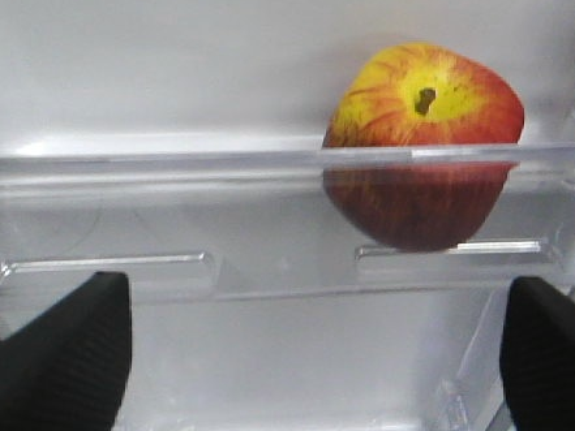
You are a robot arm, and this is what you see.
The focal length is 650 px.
Query: Sideways, where's the apple @ (424, 136) compared to the fingertips?
Result: Roughly 3.3 centimeters right.
Query: In the wrist cam view, is the apple @ (424, 136) up or down from where the gripper points, and by how much?
Result: Should be 0.5 centimeters up.
Query: What's the approach distance from the fingertips to the apple @ (424, 136)?
Result: 9.0 centimeters in the pointing direction.
